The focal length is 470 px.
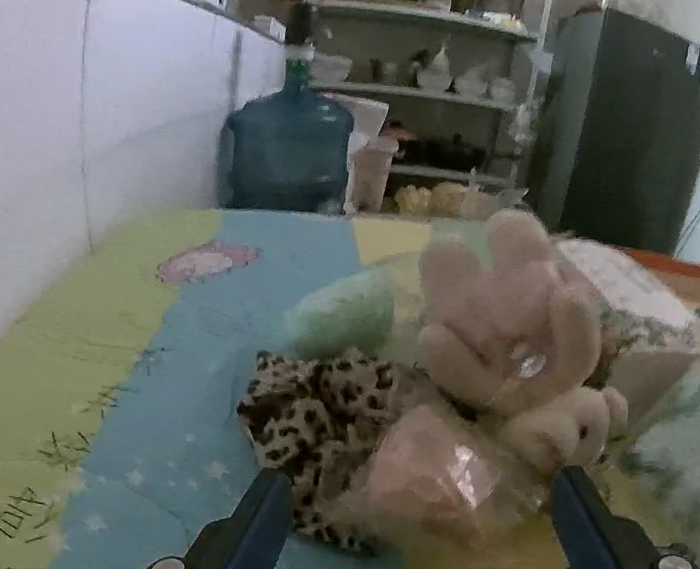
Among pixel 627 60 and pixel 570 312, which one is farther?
pixel 627 60

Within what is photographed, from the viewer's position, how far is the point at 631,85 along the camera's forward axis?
5.205 ft

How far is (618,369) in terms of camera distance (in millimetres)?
171

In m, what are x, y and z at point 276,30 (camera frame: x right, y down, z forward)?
(-0.266, -0.834, 1.366)

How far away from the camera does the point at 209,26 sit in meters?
0.694

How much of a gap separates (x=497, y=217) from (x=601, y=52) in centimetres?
190.5

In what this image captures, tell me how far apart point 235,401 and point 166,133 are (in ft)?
1.663

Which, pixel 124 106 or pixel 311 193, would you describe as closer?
pixel 124 106

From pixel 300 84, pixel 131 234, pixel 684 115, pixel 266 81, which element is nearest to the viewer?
pixel 131 234

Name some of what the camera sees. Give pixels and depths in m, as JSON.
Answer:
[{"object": "leopard-print cloth", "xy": [316, 414], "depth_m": 0.166}]

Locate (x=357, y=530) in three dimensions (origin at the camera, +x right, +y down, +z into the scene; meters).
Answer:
(0.000, 0.080, 0.138)

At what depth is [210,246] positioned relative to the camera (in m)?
0.388

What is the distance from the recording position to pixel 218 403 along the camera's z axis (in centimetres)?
20.9

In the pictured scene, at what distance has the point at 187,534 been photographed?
141 mm

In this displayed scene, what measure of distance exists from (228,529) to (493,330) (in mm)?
111

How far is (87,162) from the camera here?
0.387 m

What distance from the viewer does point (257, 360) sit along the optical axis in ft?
0.701

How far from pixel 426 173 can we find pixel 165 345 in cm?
183.0
